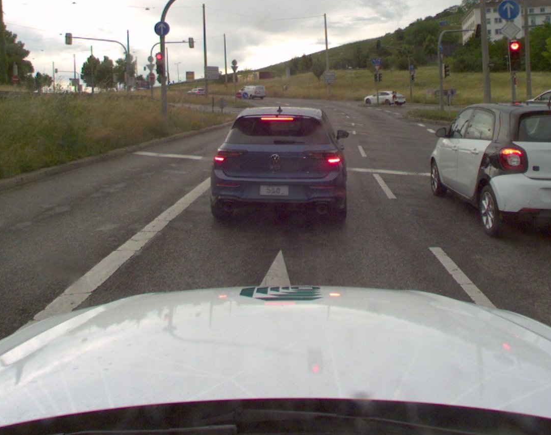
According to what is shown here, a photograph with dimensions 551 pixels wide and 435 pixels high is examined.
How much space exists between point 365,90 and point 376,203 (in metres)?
60.9

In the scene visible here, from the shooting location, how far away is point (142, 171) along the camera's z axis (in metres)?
10.5

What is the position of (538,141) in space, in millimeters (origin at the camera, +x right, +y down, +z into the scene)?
(2855, -819, 5336)

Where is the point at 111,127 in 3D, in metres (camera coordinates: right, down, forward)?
(-4.28, -2.29, 12.56)

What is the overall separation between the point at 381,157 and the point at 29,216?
9.10m

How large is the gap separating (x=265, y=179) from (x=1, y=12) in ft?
163

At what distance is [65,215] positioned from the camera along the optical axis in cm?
668

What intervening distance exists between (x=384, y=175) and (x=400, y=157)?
3584 millimetres

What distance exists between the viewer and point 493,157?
5475 mm

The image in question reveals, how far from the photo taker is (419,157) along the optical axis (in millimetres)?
13117

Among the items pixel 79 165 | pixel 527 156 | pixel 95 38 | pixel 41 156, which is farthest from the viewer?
pixel 95 38

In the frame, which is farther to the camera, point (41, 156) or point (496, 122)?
point (41, 156)

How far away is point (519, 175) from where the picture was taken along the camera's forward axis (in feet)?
17.6

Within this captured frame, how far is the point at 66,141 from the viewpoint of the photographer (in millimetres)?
11667

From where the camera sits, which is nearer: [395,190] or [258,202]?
[258,202]

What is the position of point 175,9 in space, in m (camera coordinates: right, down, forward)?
(-3.93, -7.90, 17.89)

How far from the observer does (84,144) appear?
12270mm

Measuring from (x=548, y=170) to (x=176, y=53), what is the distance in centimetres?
1591

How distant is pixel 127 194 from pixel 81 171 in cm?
281

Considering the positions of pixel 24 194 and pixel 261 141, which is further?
pixel 24 194

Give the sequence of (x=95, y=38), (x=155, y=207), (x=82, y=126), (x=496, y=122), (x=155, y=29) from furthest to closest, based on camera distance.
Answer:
1. (x=95, y=38)
2. (x=155, y=29)
3. (x=82, y=126)
4. (x=155, y=207)
5. (x=496, y=122)

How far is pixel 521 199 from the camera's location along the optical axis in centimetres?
535

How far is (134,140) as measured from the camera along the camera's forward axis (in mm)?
14590
